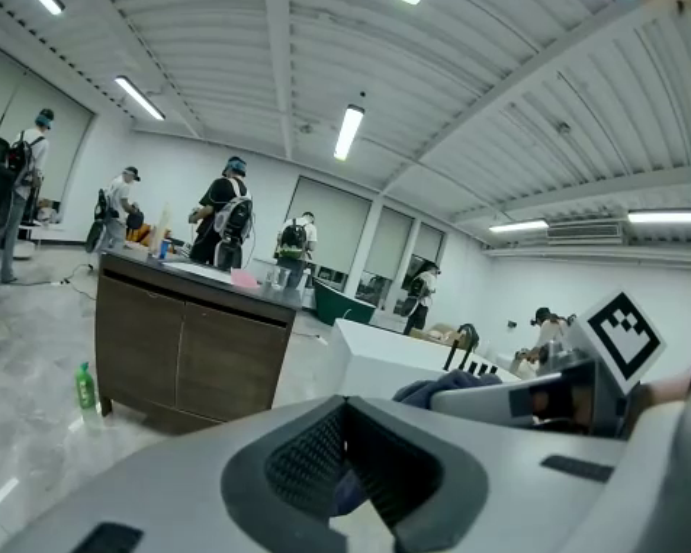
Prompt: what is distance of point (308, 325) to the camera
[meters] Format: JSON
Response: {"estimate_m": 3.241}

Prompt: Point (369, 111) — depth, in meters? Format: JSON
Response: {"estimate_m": 2.367}

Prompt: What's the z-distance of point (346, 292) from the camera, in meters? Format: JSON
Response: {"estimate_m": 4.474}

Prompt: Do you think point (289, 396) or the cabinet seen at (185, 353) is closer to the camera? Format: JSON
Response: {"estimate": "cabinet seen at (185, 353)"}

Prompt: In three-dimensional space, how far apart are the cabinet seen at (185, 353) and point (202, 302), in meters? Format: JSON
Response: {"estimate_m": 0.208}

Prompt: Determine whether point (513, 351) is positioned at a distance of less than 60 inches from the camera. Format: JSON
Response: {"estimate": false}

